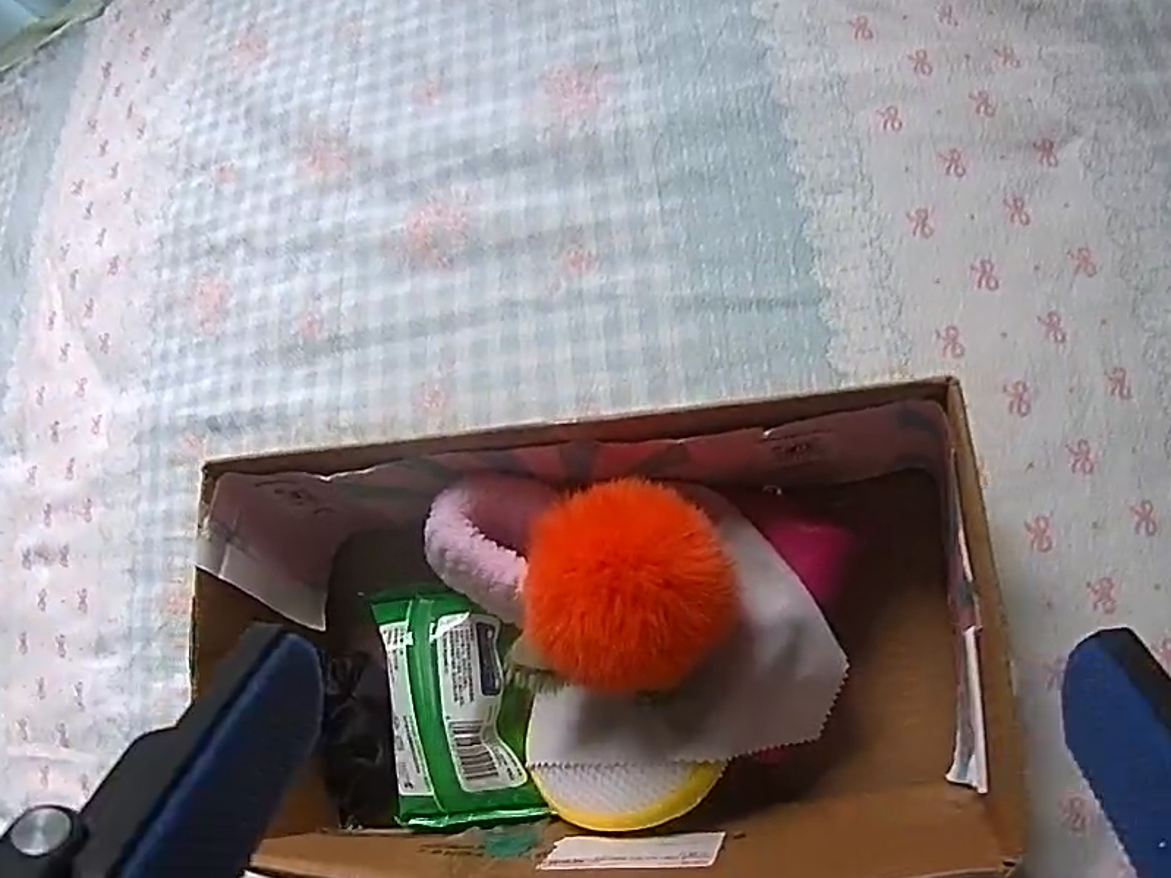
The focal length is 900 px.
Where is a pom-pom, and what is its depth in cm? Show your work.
Pixel: (628, 570)
Endpoints: (525, 585), (736, 585)
Span in pixels = 736 - 525 = 211 px
Real span ≈ 7.1 cm
Distance from the camera = focal length * real span / span in pixels = 900 * 7.1 / 211 = 30.3 cm
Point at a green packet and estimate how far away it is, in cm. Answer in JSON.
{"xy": [457, 729], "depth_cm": 34.5}
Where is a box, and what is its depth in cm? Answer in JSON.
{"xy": [904, 802], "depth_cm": 30.9}
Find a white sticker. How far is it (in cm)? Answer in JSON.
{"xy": [685, 847], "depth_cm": 29.6}
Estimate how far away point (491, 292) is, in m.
0.457
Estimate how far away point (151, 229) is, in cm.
55.0
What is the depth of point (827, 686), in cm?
32.4
